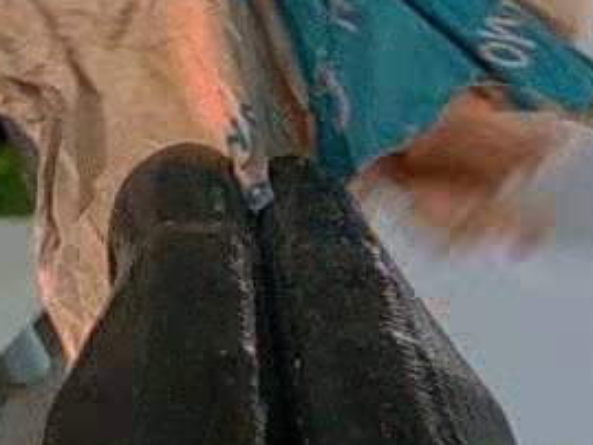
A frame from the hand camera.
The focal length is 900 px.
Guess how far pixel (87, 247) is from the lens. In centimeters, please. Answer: 12.0cm
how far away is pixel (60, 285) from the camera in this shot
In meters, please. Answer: 0.125m
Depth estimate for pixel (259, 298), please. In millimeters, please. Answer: 73mm
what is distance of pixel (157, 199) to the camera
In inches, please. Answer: 3.4in
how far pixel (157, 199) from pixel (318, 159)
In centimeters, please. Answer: 3.6cm
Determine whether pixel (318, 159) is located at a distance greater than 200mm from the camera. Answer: no
